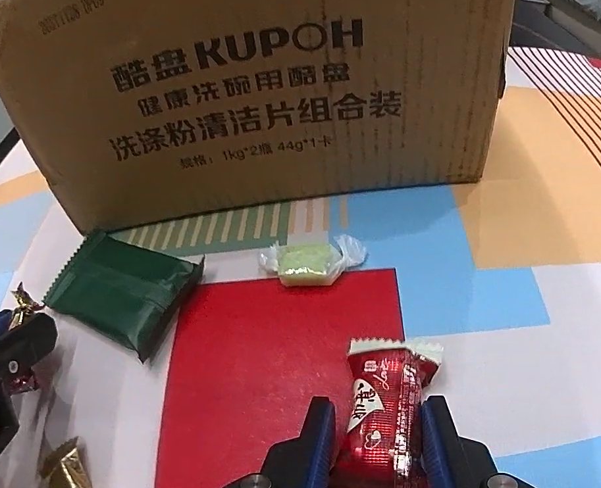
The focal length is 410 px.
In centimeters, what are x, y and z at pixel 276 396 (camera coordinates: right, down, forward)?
(-1.0, 5.5, 14.2)

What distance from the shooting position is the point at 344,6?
0.437 ft

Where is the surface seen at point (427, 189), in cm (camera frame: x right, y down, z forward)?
(6.5, -3.0, 20.4)

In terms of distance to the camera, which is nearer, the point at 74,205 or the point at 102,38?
the point at 102,38

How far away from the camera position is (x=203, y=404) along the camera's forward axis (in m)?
0.14

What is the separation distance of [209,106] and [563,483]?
0.20 metres

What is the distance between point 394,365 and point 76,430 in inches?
5.48

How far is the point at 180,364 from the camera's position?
0.521ft

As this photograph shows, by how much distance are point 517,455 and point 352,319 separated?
8.2 centimetres

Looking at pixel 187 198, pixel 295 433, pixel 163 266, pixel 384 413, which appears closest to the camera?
pixel 384 413

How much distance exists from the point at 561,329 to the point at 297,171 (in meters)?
0.14

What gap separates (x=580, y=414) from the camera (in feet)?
0.37

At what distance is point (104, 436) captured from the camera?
14.1 cm

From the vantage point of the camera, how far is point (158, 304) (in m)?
0.17

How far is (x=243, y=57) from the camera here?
0.491 feet

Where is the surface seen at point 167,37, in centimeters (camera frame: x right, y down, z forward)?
(-5.5, -8.2, 14.0)

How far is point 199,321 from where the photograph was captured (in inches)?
6.75

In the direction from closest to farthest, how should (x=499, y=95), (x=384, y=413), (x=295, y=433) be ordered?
(x=384, y=413), (x=295, y=433), (x=499, y=95)

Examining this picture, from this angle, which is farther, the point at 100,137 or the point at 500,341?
the point at 100,137

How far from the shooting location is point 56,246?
23.4cm

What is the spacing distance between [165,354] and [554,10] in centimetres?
172.7

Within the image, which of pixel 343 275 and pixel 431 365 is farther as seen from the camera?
pixel 343 275

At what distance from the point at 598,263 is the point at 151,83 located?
21.8 centimetres
